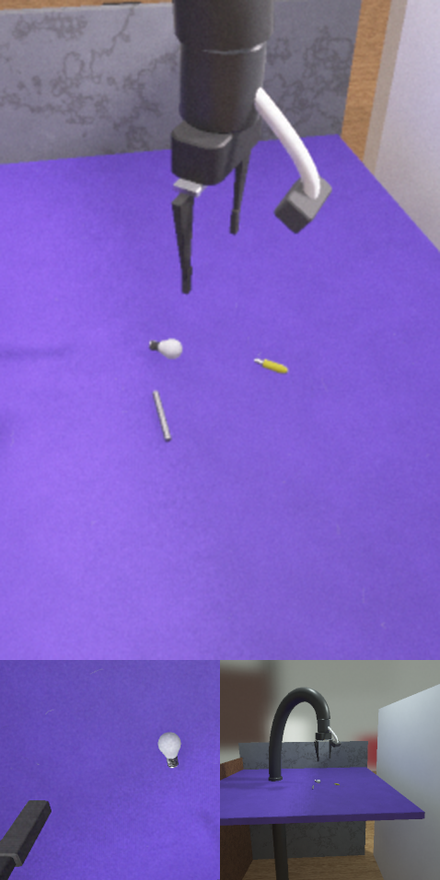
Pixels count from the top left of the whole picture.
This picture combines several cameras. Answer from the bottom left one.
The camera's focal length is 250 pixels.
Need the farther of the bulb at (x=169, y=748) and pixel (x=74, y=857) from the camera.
pixel (x=74, y=857)

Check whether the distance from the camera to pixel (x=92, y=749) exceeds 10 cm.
Yes

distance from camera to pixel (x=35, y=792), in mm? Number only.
336

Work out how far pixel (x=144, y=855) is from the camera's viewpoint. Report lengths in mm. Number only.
372

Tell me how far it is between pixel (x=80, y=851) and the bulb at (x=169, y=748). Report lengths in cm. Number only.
23.6

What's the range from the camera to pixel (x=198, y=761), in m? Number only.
0.259

